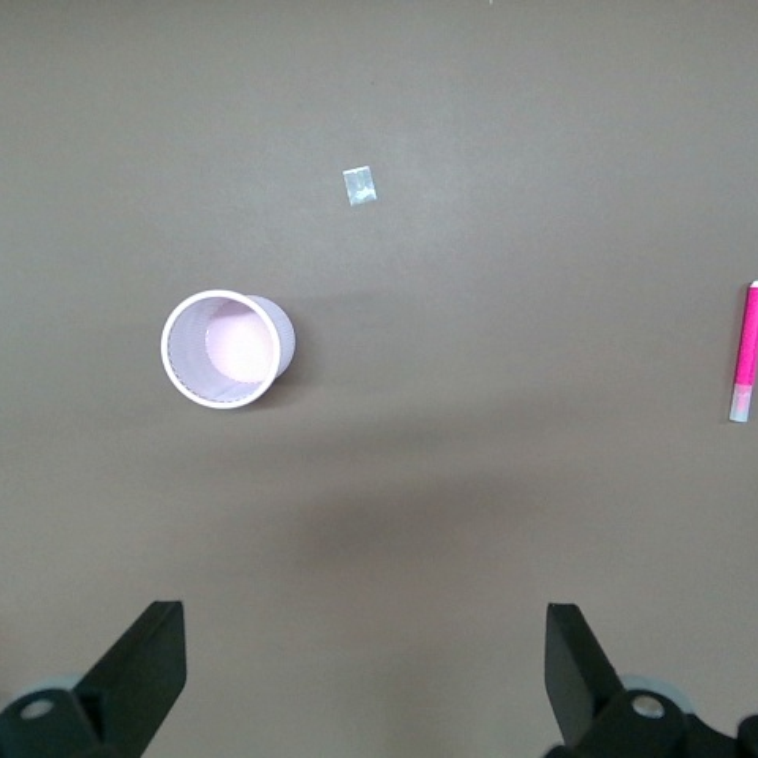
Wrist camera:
[request] If the pale pink cup at pixel x=225, y=349 stays put, must the gripper move to the right to align with it?
[reply] No.
[request] Could you check whether the small tape scrap at pixel x=359, y=187 is right or left of the gripper in this image?
[reply] left
